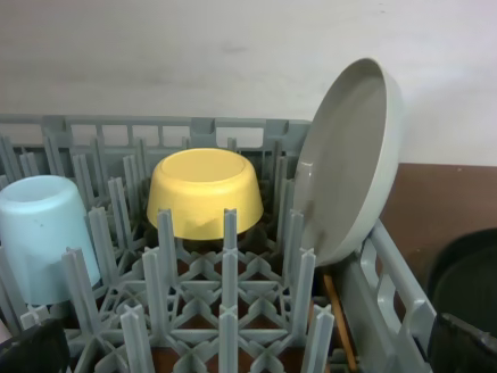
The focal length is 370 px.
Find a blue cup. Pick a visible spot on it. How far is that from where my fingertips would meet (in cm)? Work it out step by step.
Where the fingertips would meet: at (247, 336), depth ≈ 9.5 cm
Blue cup: at (39, 204), depth ≈ 25.9 cm
Forward = object depth − fingertip depth = 25.9 − 9.5 = 16.4 cm
Right of the fingertips ≈ -14.8 cm
Down from the fingertips ≈ -3.5 cm
Distance = √(forward² + right² + down²) = √(16.4² + (-14.8)² + (-3.5)²) = 22.4 cm
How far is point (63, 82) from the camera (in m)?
0.574
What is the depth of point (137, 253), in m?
0.373
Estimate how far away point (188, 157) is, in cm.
37.0
